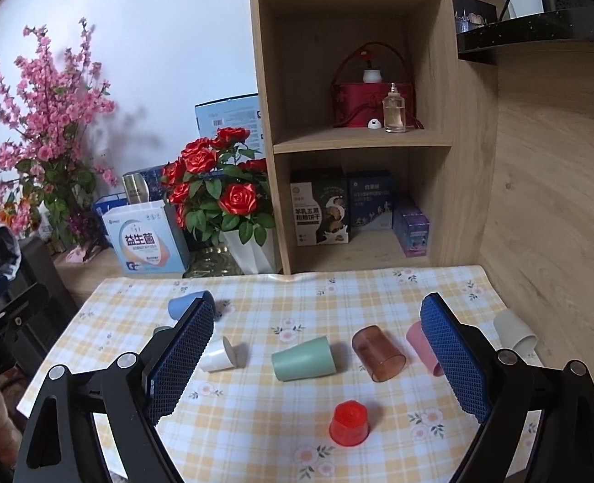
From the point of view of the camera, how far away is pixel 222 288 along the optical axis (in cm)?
76.2

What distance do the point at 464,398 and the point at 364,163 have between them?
37.59 inches

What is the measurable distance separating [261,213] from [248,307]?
0.23 m

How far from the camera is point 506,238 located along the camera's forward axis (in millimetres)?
548

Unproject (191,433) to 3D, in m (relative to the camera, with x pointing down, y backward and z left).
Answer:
(0.340, -0.390, 0.190)

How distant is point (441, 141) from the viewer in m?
0.56

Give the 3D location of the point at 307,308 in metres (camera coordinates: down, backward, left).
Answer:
(0.159, -0.665, -0.025)

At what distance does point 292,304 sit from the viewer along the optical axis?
26.70 inches

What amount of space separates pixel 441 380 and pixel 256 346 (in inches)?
15.02

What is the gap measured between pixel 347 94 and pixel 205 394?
2.693 feet

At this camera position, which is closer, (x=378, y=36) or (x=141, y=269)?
(x=378, y=36)

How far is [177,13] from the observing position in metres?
0.72

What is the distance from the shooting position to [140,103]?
2.938ft

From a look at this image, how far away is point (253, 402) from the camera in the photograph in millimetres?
452

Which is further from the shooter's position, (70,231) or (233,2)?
(70,231)

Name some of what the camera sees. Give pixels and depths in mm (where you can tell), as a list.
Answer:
- wooden wall [592,220]
- pink cup [421,346]
- green cup [303,358]: 466 mm
- brown clear cup [379,352]
- red cup [349,421]: 338 mm

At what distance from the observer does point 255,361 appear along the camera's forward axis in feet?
1.76

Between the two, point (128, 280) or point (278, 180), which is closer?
point (278, 180)
